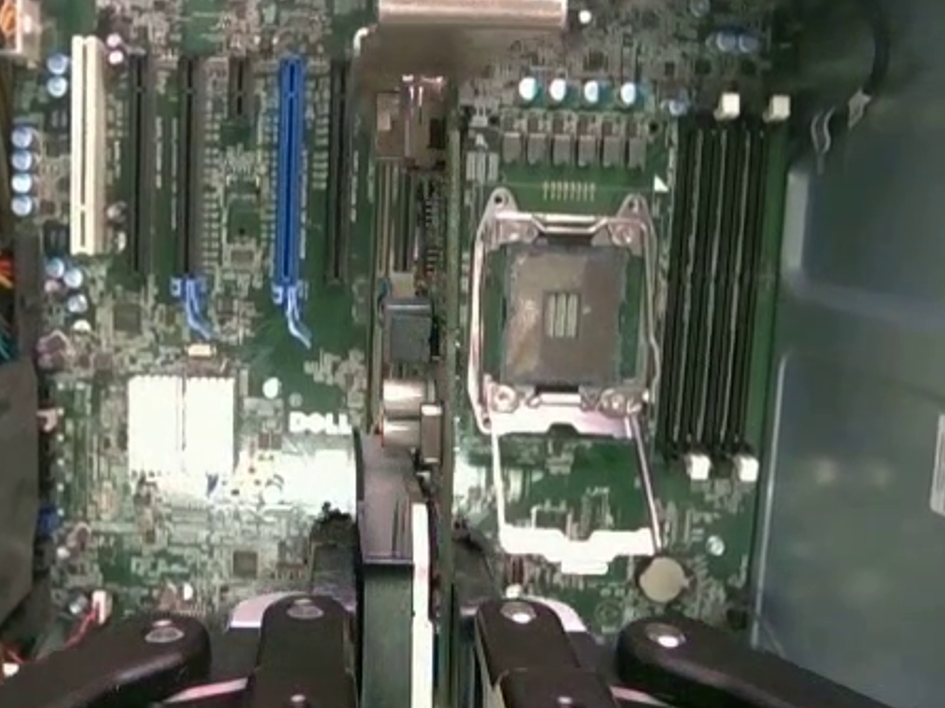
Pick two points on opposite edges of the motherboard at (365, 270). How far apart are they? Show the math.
True span: about 30.4 cm
Edge pixels: (47, 270), (774, 270)
Span in pixels = 774 - 47 = 727 px
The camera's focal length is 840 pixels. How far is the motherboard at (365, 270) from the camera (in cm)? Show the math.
Depth = focal length * true span / span in pixels = 840 * 30.4 / 727 = 35.1 cm
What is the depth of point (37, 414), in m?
0.330
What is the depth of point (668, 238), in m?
0.350
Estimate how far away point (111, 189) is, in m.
0.346
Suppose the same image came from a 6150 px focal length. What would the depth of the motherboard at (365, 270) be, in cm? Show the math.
Depth = focal length * true span / span in pixels = 6150 * 30.4 / 727 = 257.2 cm
